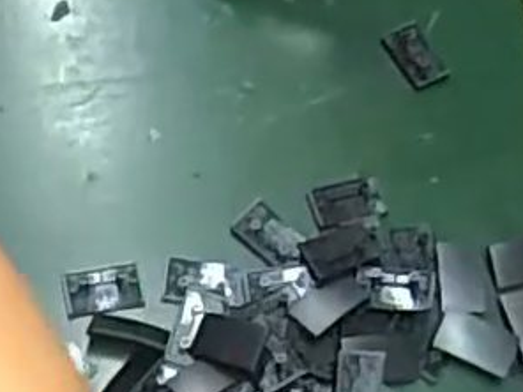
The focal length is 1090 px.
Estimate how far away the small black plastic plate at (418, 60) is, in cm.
40.7
